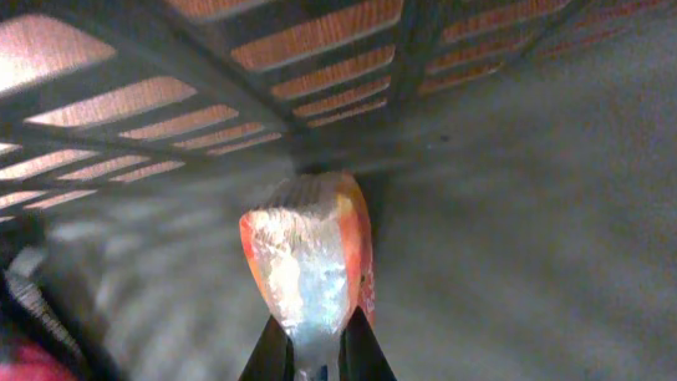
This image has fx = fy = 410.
Q1. how far away is pixel (544,196) from the camera in this shot
Give it in centimeters.
A1. 15.3

Q2. Estimate how far from the lens pixel (642,183) is. Give it in centimeters.
A2. 14.9

Q3. Could you estimate how far pixel (514,74) is from the camera? Give it in centimeters.
A3. 14.8

Q4. depth of pixel (116,349)
Give it in centimeters.
A4. 17.2

Q5. Tell me the distance from the viewpoint to pixel (330,269). Give it in centimeters.
A5. 8.0

Q6. Checking: how far is pixel (589,186) from my camera right now? Give it in centimeters.
A6. 15.1

Q7. From the camera, how far is pixel (578,357)? Give it in centimeters.
A7. 15.9

Q8. how far apart pixel (589,186) and pixel (544,196)
Give it in centimeters.
A8. 1.6

